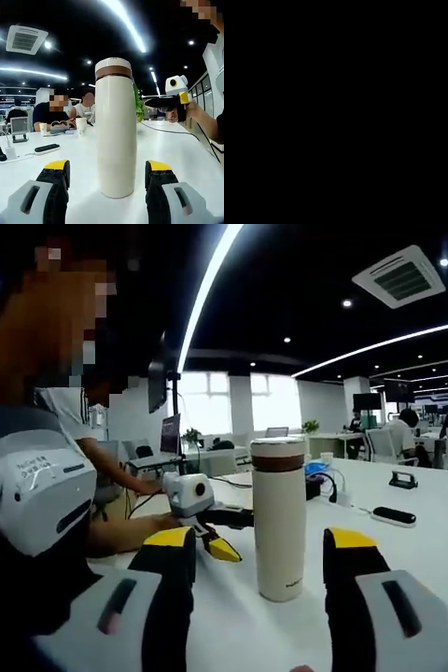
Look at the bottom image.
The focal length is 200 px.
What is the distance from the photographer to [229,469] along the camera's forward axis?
2.900 metres

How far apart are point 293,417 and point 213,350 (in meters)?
2.897

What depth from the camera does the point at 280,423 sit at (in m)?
5.214

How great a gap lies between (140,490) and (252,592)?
0.654m

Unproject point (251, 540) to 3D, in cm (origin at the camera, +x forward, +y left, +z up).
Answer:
(39.9, -5.5, -20.3)

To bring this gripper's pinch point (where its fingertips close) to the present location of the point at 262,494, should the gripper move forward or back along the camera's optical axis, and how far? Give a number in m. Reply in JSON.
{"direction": "forward", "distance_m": 0.074}

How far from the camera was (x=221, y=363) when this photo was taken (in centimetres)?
468.6

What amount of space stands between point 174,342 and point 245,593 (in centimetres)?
407.3

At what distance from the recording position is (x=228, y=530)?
458mm

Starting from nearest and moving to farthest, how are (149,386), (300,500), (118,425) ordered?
(300,500), (149,386), (118,425)

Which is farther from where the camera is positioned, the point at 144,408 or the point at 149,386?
the point at 144,408

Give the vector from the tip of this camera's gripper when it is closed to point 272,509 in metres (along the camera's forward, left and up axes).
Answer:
(0.068, -0.018, -0.011)

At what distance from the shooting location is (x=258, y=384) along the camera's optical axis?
5128 millimetres

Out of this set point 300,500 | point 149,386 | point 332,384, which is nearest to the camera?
point 300,500

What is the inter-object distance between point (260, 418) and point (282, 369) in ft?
5.175

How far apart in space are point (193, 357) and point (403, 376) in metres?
6.025

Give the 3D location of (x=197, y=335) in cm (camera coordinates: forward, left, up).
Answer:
(334.8, 58.6, 214.8)

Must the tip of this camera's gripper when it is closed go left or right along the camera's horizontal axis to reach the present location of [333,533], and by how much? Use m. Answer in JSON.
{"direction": "right", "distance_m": 0.029}

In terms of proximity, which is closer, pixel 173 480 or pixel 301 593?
pixel 301 593

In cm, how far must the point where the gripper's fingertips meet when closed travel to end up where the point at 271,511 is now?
7.2

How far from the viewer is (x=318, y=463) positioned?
0.778m

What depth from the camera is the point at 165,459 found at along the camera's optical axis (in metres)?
1.077

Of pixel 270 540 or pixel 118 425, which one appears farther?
pixel 118 425

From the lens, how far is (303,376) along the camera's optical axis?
518.4 cm

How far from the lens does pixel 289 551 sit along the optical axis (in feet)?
0.637

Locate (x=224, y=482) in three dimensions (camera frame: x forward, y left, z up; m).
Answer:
(0.954, -0.001, -0.166)

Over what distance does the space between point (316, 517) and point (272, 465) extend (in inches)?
14.32
